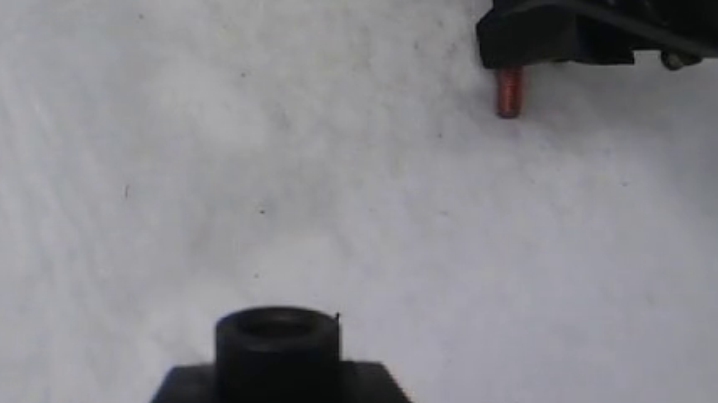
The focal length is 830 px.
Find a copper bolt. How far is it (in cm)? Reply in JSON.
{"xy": [510, 79], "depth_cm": 35.0}
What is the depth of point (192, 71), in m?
0.33
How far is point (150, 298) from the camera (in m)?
0.30
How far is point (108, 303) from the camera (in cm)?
29.6
